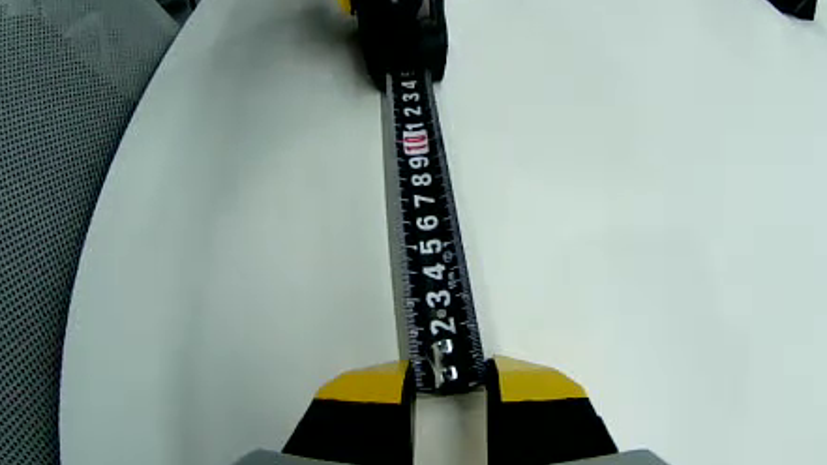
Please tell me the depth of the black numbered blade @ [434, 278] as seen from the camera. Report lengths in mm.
I'd estimate 130mm.
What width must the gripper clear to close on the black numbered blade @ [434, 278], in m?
That'd be about 0.022m.
